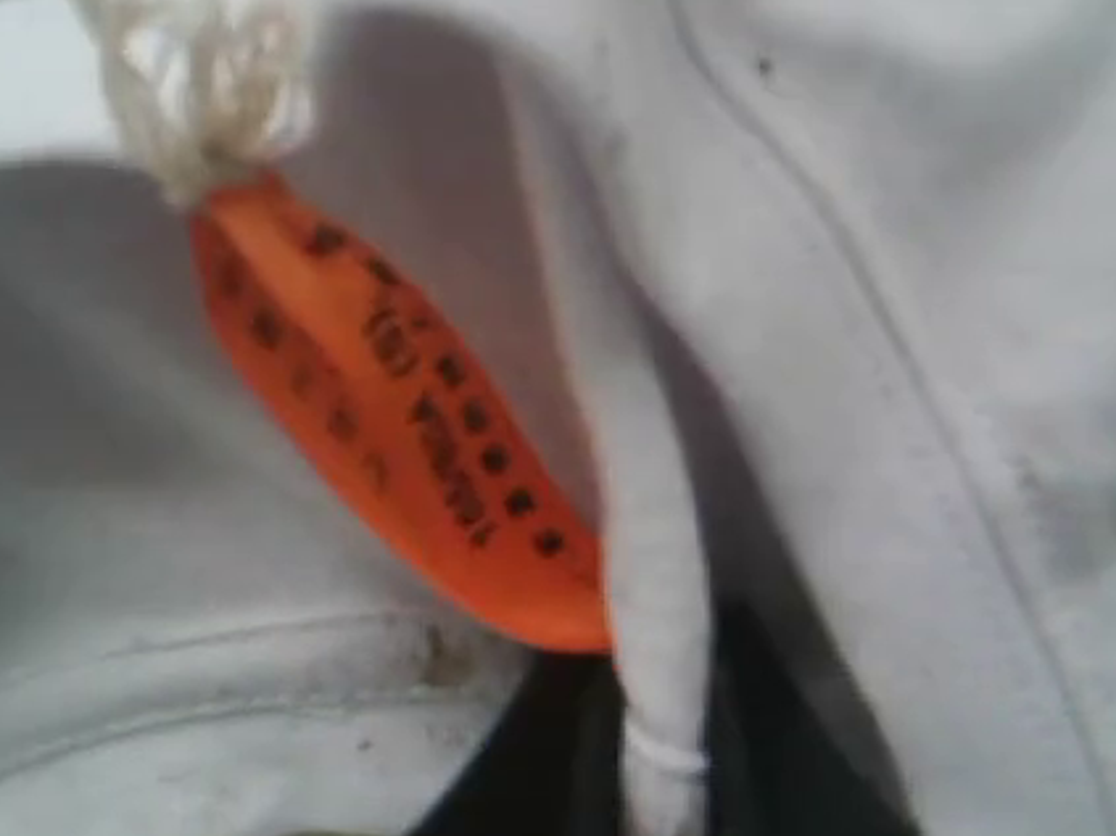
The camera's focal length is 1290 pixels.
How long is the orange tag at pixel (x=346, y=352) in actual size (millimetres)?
About 46 mm
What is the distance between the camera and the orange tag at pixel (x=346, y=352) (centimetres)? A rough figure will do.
About 10 cm
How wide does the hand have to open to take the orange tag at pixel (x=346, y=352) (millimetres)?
About 15 mm
